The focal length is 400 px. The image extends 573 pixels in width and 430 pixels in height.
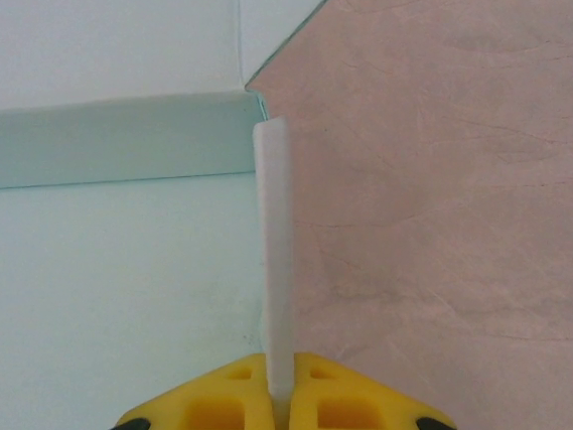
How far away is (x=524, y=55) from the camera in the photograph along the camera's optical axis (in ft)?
0.729

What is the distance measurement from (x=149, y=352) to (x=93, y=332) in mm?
20

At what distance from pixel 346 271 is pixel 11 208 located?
162 mm

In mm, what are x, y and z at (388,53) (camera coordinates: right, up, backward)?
(64, 101, -251)

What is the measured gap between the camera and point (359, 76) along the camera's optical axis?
0.254 meters

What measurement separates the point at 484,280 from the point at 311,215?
0.100 m

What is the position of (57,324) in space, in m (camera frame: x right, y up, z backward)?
(-0.075, -0.036, -0.126)

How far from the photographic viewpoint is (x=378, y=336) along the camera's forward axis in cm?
20.9

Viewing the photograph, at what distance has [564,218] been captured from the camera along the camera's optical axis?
0.195m

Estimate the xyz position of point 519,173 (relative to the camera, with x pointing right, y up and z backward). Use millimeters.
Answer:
(120, 21, -207)

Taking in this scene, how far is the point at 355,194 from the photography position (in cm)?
23.4

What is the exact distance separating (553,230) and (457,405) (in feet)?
0.319

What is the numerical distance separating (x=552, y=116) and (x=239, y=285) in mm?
191

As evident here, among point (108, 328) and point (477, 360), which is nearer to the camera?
point (108, 328)

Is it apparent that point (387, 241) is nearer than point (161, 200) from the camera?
No

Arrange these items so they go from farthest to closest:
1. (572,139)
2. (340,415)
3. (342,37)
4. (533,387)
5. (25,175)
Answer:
(342,37) → (572,139) → (533,387) → (25,175) → (340,415)

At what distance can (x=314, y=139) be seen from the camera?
25.3cm

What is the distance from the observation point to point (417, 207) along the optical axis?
22.0cm

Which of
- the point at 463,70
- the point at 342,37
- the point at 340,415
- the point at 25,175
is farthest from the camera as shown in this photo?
the point at 342,37

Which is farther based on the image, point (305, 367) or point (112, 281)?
point (112, 281)

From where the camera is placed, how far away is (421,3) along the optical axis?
252mm

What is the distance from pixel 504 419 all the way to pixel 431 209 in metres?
0.106

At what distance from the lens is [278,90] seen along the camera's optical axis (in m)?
0.273
